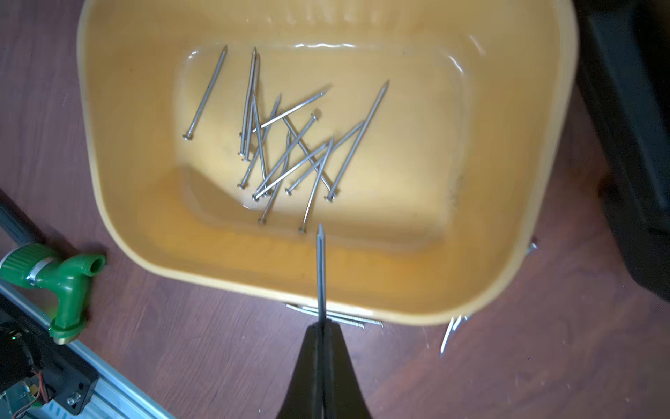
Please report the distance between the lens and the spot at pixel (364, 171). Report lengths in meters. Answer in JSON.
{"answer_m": 0.181}

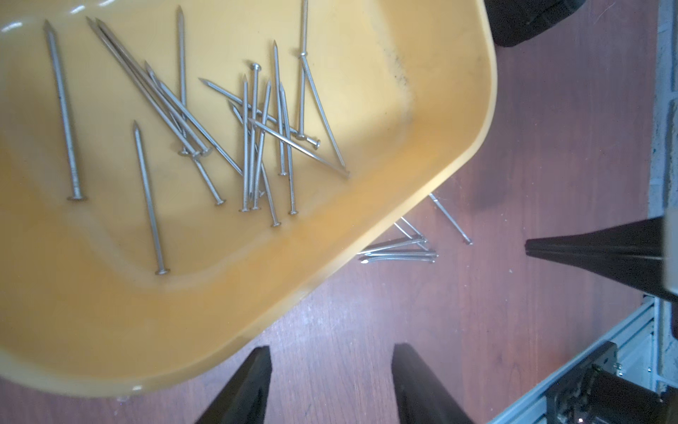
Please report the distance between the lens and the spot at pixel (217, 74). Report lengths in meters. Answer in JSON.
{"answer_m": 0.137}

